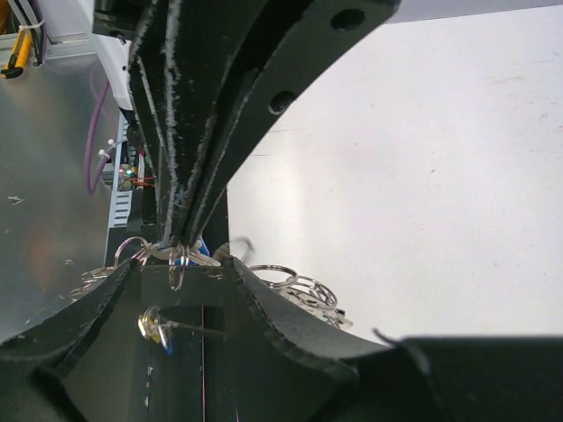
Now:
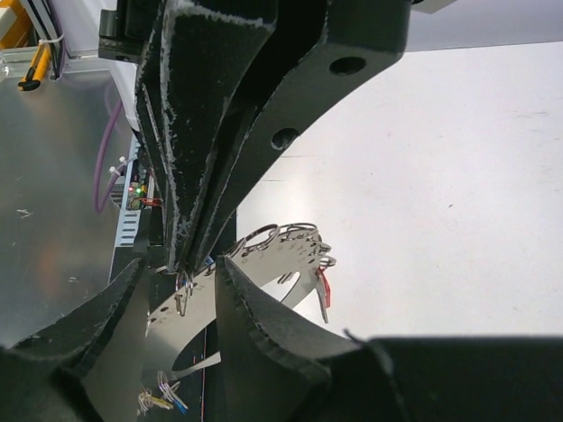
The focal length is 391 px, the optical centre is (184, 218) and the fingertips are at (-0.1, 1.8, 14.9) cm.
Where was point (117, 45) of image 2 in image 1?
[112, 20]
